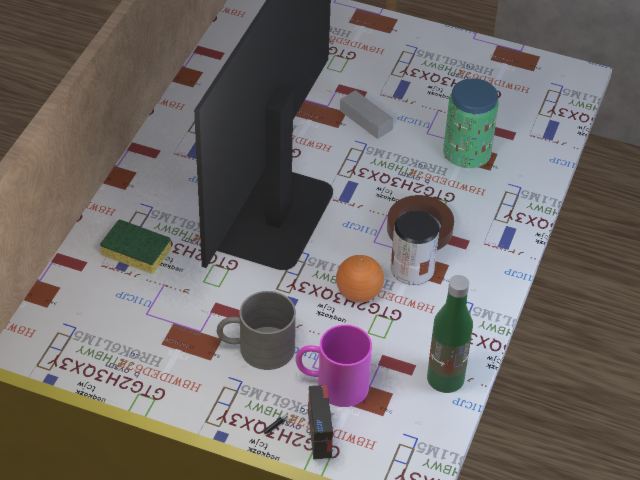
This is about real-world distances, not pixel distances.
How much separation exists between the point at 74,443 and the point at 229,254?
526mm

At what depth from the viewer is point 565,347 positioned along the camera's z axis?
336.0 centimetres

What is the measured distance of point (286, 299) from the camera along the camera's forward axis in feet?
7.915

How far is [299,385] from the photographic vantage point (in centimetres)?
240.8

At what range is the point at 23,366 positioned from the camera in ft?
7.939

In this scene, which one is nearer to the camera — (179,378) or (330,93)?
(179,378)

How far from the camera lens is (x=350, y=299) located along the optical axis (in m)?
2.501

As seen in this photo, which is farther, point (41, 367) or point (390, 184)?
point (390, 184)

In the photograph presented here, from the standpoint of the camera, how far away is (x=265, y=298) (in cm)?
242.9

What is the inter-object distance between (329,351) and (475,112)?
1.754 feet

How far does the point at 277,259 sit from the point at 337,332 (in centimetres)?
25.6

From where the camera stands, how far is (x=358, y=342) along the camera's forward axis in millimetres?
2376

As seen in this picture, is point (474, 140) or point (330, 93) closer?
point (474, 140)

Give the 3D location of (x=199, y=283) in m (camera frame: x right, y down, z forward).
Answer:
(-0.201, 0.073, 2.546)

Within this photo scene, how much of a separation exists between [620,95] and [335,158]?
1196mm

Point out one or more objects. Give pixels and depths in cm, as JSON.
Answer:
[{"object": "bottle", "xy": [451, 339], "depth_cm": 230.7}, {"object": "monitor", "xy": [261, 138], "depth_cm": 245.9}]

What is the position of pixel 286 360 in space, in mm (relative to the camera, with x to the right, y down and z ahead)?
(-53, 192, 2429)

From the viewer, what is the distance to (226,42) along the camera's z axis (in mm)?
2966
